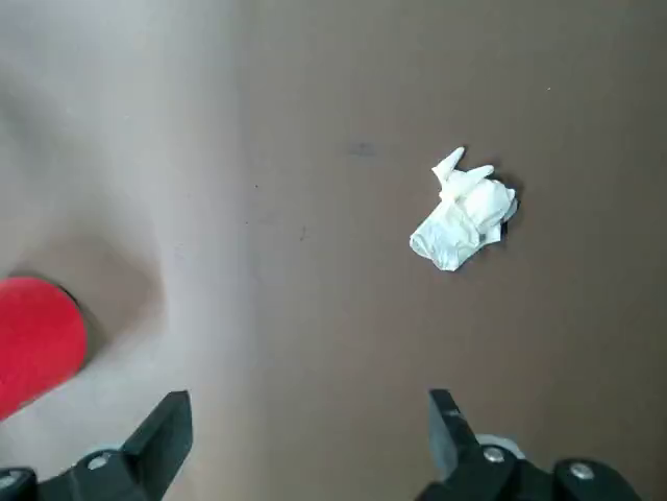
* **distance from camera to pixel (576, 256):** 59.9 centimetres
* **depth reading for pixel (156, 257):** 61.2 centimetres
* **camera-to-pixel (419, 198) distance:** 59.2 centimetres
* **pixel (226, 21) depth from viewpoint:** 56.2 centimetres
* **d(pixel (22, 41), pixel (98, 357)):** 47.7 centimetres
